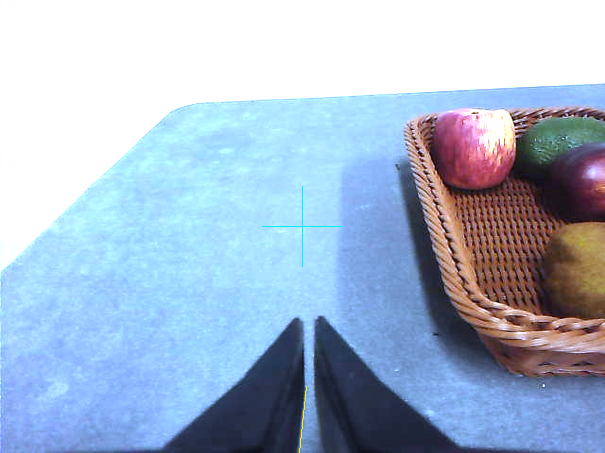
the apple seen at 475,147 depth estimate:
0.353 m
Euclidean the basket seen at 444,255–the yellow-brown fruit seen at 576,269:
0.082 m
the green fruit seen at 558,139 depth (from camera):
0.362 m
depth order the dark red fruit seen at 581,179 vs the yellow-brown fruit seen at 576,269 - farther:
the dark red fruit
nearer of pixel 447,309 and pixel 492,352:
pixel 492,352
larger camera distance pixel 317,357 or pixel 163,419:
pixel 163,419
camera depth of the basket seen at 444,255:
0.237 m
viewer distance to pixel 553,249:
0.271 m
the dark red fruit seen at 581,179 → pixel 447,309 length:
0.141 m
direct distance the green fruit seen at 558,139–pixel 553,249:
0.138 m
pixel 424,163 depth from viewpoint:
0.335 m
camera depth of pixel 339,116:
0.633 m
